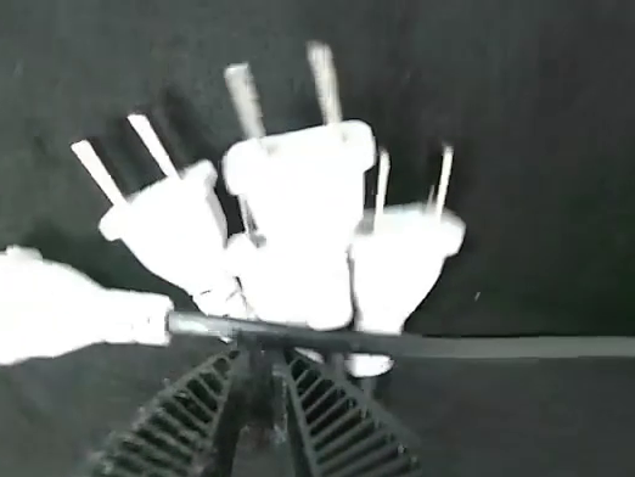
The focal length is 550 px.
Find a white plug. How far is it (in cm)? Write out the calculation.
Location: (50, 310)
Opposite edges: (53, 261), (64, 353)
Span in pixels = sqrt((64 - 53)**2 + (353 - 261)**2) = 93 px
Physical span ~ 2.1 cm
Distance from the camera = focal length * physical span / span in pixels = 550 * 2.1 / 93 = 12.4 cm
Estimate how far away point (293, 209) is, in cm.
10.5
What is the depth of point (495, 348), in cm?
12.7
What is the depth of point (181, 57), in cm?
10.7
